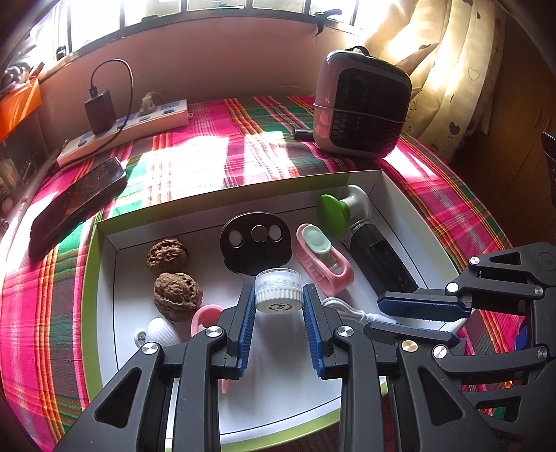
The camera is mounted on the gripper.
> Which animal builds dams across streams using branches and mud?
The beaver builds dams from branches and mud.
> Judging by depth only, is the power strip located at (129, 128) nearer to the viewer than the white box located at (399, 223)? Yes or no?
no
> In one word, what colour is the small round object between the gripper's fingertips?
White
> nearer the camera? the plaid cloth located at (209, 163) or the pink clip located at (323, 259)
pink clip
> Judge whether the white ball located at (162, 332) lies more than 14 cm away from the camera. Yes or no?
no
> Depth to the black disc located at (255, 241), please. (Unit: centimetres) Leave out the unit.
13.1
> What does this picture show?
A dark gripper reaches into a container of assorted small objects on a table with a plaid cloth.
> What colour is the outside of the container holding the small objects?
Lime green
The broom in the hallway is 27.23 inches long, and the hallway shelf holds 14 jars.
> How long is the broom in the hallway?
The broom in the hallway is 27.23 inches long.
